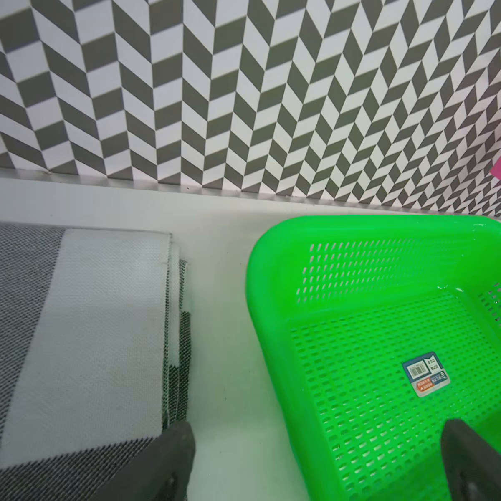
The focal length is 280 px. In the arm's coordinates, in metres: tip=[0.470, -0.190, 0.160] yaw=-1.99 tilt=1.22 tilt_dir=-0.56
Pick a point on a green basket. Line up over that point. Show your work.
Green basket: pixel (370, 291)
Spot straight below the gripper: (220, 471)
Gap right in the image ~ 0.152 m
Gap up in the image ~ 0.172 m
Image right, in the arm's axes = (cos(yaw), sin(yaw)) = (cos(-1.99), sin(-1.99)) = (-0.407, -0.913)
Image up, in the arm's axes = (-sin(yaw), cos(yaw)) = (0.913, -0.407)
Move = gap right * image right + gap up * image up = 0.152 * (-0.407, -0.913) + 0.172 * (0.913, -0.407) = (0.095, -0.209) m
New position = tip + move = (0.470, -0.190) + (0.095, -0.209) = (0.565, -0.399) m
Length of the move = sqrt(0.095**2 + (-0.209)**2) = 0.230 m
Lined up before the move (within 0.02 m)? 0.230 >= 0.02, so no
